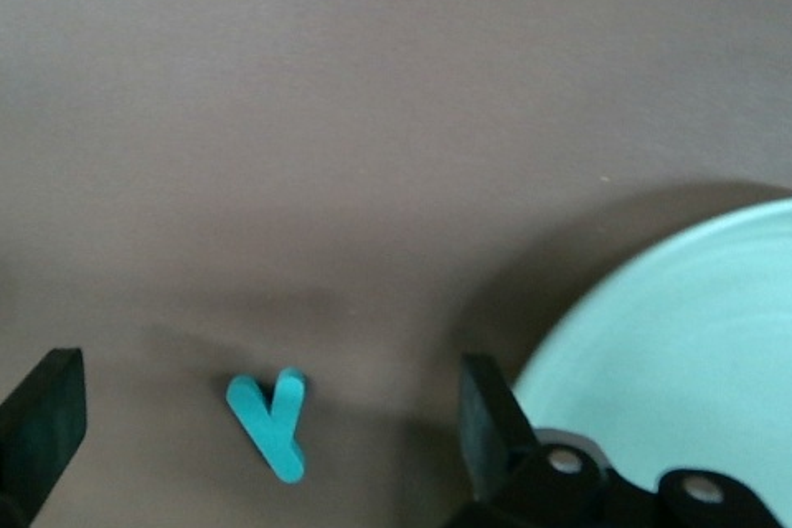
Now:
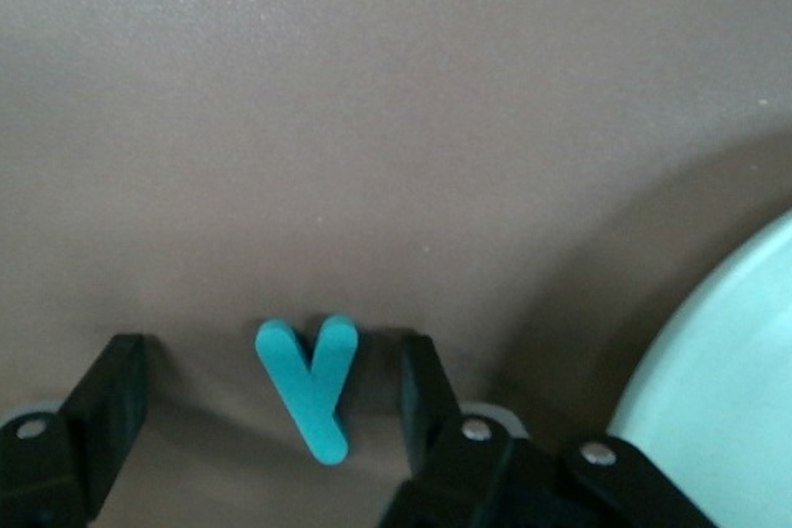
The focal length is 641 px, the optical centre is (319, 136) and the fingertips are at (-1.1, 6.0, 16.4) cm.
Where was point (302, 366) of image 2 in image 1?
[264, 409]
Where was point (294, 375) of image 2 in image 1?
[257, 418]
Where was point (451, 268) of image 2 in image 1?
[372, 330]
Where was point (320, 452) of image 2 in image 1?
[282, 473]
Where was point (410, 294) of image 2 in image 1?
[341, 354]
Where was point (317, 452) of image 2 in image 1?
[280, 473]
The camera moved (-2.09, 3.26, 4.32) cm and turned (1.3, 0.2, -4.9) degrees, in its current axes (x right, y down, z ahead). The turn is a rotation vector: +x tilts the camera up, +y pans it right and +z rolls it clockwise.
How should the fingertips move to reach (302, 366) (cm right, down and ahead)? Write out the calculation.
Same point in image 1: (264, 409)
Lens distortion: small
Without the rotation = (264, 409) rotated by (-1.3, -0.2, 4.9) degrees = (237, 421)
Shift in x = 237 - 302 = -65 px
Pixels from centre = 237 - 319 = -82 px
Depth = (focal length * move right - pixels from centre * move ahead) / shift = (641 * (-2.09) - (-82) * 4.32) / (-65) = (-1339.69 - (-354.24)) / (-65) = -985.45 / (-65) = 15.2 cm
Right of the camera = (x - centre x) * depth / focal length = (302 - 319) * 15.2 / 641 = -0.4 cm
Down from the camera = (y - centre y) * depth / focal length = (366 - 136) * 15.2 / 641 = 5.5 cm
From the fingertips = (right, down, depth) - fingertips = (-0.4, 5.5, 15.2) - (-1.1, 6.0, 16.4) = (0.7, -0.5, -1.2) cm
Between the fingers? yes
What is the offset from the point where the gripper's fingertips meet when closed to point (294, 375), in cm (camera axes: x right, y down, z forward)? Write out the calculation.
Same point in image 1: (257, 418)
Lens distortion: small
Without the rotation = (257, 418) rotated by (-1.3, -0.2, 4.9) degrees = (229, 429)
Shift in x = 229 - 294 = -65 px
Pixels from centre = 229 - 319 = -90 px
Depth = (focal length * move right - pixels from centre * move ahead) / shift = (641 * (-2.09) - (-90) * 4.32) / (-65) = (-1339.69 - (-388.8)) / (-65) = -950.89 / (-65) = 14.6 cm
Right of the camera = (x - centre x) * depth / focal length = (294 - 319) * 14.6 / 641 = -0.6 cm
Down from the camera = (y - centre y) * depth / focal length = (375 - 136) * 14.6 / 641 = 5.4 cm
From the fingertips = (right, down, depth) - fingertips = (-0.6, 5.4, 14.6) - (-1.1, 6.0, 16.4) = (0.5, -0.6, -1.8) cm
Between the fingers? yes
